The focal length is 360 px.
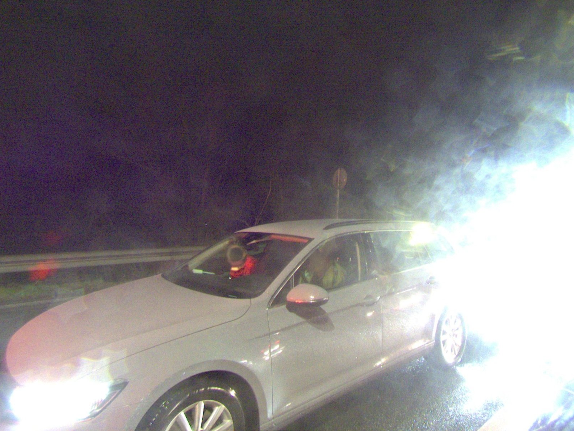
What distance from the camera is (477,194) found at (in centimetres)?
3091

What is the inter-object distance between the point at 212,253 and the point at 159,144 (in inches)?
568

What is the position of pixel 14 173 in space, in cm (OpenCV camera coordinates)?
(-5483, -808, 7134)

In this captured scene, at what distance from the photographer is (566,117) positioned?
4156 centimetres

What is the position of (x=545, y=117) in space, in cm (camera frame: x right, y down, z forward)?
(3158, -1156, 4361)

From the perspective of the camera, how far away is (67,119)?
43.6ft

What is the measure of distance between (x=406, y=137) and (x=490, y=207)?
37.3 feet

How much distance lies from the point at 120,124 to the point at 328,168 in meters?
13.4

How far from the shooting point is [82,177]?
43.2 ft

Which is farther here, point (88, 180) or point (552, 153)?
point (552, 153)

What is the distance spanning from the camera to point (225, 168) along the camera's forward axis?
19.0 m

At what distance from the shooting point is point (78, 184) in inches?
612

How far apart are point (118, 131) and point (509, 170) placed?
29.5 metres

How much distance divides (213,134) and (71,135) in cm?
575

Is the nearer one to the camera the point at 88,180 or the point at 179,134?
the point at 88,180

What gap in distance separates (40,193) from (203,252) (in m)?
58.6

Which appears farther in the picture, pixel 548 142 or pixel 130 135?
pixel 548 142

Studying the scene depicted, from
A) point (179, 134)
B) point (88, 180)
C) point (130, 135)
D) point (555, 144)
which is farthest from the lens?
point (555, 144)

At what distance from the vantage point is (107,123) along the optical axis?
1408cm

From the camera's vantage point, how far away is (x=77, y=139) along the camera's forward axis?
54.1ft

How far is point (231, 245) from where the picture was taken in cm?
344

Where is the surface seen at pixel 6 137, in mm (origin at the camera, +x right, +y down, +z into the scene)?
(-16656, -4431, 20992)

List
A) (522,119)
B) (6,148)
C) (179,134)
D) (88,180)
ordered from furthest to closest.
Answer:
(522,119) > (6,148) > (179,134) > (88,180)
